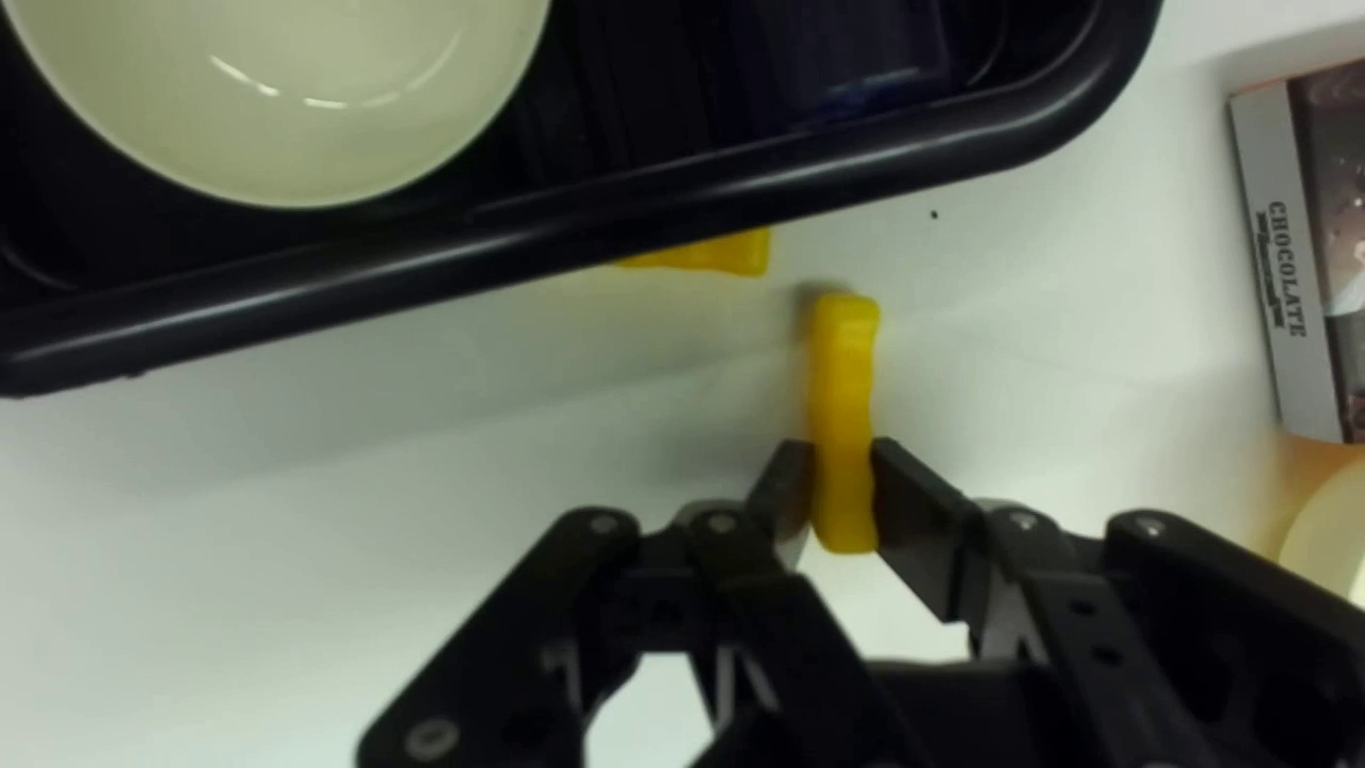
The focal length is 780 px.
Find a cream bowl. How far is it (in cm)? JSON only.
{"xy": [289, 96], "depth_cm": 14.4}
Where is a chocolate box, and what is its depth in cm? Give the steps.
Pixel: (1312, 266)
Edges: (1296, 76), (1296, 435)
Size in pixels = 435 - 76 = 359 px
True size ≈ 7.4 cm
Distance = focal length * true size / size in pixels = 780 * 7.4 / 359 = 16.1 cm
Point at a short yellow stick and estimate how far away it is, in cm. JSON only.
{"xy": [842, 385], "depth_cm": 15.7}
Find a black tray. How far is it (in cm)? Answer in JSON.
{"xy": [598, 226], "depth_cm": 13.2}
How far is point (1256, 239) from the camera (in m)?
0.164
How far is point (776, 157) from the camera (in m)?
0.133
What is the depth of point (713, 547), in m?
0.117
